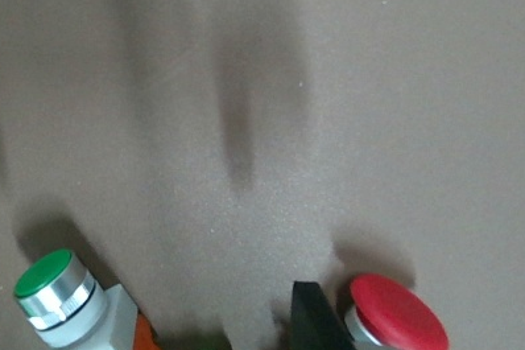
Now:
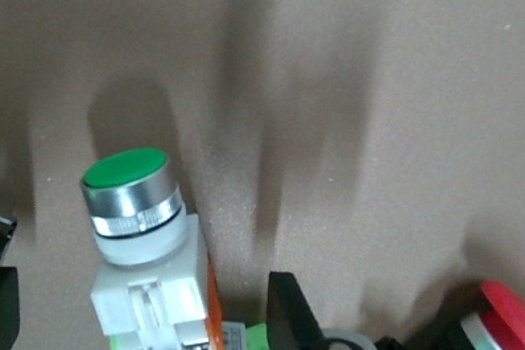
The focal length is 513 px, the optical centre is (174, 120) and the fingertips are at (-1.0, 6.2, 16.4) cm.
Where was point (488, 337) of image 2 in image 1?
[360, 325]
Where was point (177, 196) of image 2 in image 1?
[89, 279]
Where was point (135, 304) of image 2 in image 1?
out of view
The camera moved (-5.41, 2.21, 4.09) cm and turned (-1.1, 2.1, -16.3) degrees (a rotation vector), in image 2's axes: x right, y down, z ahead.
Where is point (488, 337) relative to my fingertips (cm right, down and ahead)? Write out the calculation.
Same point in image 1: (360, 325)
Lens distortion: small
With the camera's turn undone = (360, 325) rotated by (1.1, -2.1, 16.3) degrees = (276, 352)
Disparity in x = 276 - 488 = -212 px
Pixels from centre = 276 - 174 = 102 px
Depth = (focal length · move right - pixels from centre · move ahead) / disparity = (513 · (-5.41) - 102 · 4.09) / (-212) = (-2775.33 - 417.18) / (-212) = -3192.51 / (-212) = 15.1 cm
Right of the camera ≈ 9.4 cm
Down from the camera ≈ 6.5 cm
From the fingertips = (right, down, depth) - fingertips = (9.4, 6.5, 15.1) - (-1.0, 6.2, 16.4) = (10.4, 0.3, -1.3) cm
Between the fingers? no
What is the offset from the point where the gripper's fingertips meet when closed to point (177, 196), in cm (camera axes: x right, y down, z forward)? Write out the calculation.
Same point in image 1: (89, 279)
Lens distortion: small
With the camera's turn undone = (89, 279) rotated by (1.1, -2.1, 16.3) degrees = (30, 237)
Disparity in x = 30 - 177 = -147 px
Pixels from centre = 30 - 174 = -144 px
Depth = (focal length · move right - pixels from centre · move ahead) / disparity = (513 · (-5.41) - (-144) · 4.09) / (-147) = (-2775.33 - (-588.96)) / (-147) = -2186.37 / (-147) = 14.9 cm
Right of the camera = (x - centre x) · depth / focal length = (177 - 174) · 14.9 / 513 = 0.1 cm
Down from the camera = (y - centre y) · depth / focal length = (196 - 120) · 14.9 / 513 = 2.2 cm
From the fingertips = (right, down, depth) - fingertips = (0.1, 2.2, 14.9) - (-1.0, 6.2, 16.4) = (1.1, -4.0, -1.5) cm
Between the fingers? no
